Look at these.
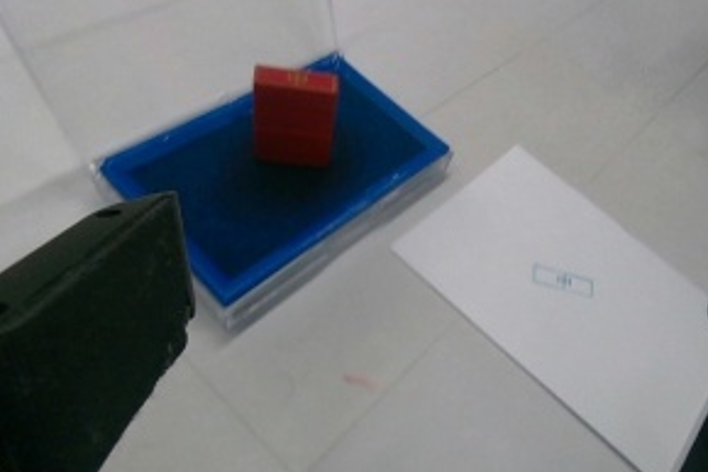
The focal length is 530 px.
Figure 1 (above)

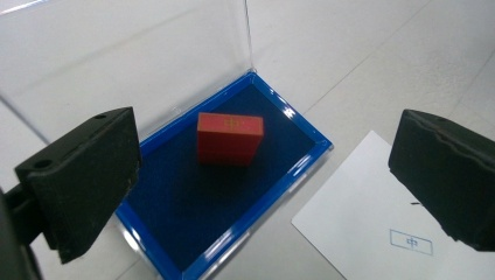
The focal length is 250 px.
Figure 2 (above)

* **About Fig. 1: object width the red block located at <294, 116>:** 3 cm
